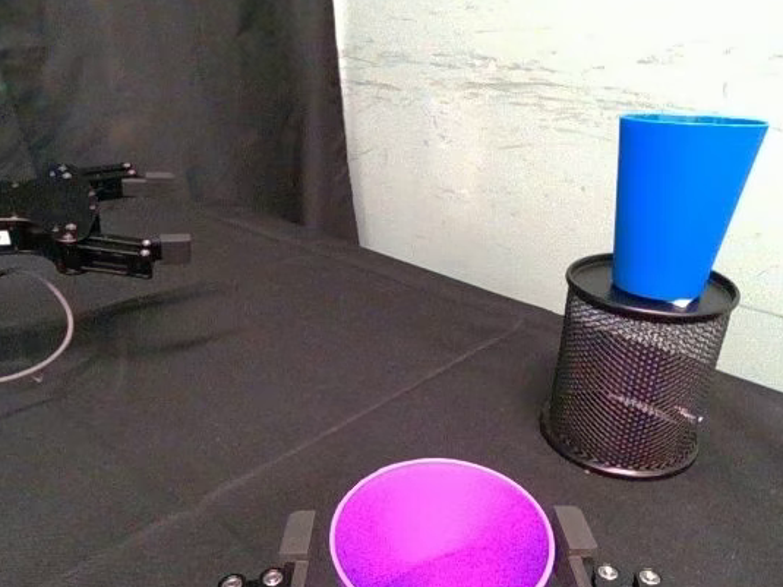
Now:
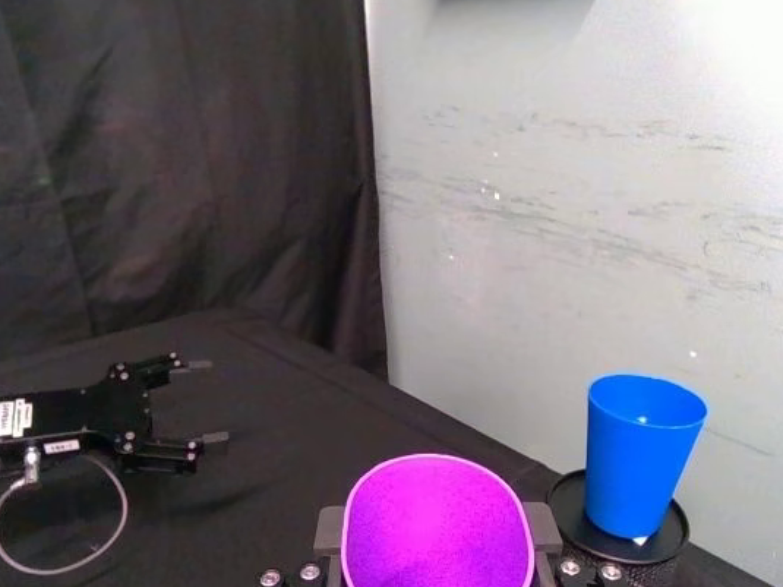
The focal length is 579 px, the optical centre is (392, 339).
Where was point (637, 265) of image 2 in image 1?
hidden
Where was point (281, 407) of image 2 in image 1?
[258, 270]
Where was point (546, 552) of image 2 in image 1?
on the gripper
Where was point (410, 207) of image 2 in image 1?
[397, 94]
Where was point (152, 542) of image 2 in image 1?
[106, 376]
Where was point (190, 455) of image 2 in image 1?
[144, 252]
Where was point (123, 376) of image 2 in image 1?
[65, 176]
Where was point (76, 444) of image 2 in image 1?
[6, 237]
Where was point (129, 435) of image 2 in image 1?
[70, 226]
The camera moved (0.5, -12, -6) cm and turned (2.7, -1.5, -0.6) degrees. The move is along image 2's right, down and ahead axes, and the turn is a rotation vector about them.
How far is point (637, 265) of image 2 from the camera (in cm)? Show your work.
Same point in image 1: hidden, so can't triangulate
Depth by eye ≈ 70.9 cm
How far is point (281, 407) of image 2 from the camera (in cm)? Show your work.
Same point in image 1: (258, 270)
Lens distortion: small
Without the rotation = (258, 270) rotated by (-2.7, 1.5, 0.6) degrees = (275, 297)
Parallax in y = 297 - 407 = -110 px
Pixels from centre = 297 - 339 = -42 px
Depth = (focal length · move down - pixels from centre · move ahead) / parallax = (579 · (-12) - (-42) · (-6)) / (-110) = (-6948 - 252) / (-110) = -7200 / (-110) = 65.5 cm
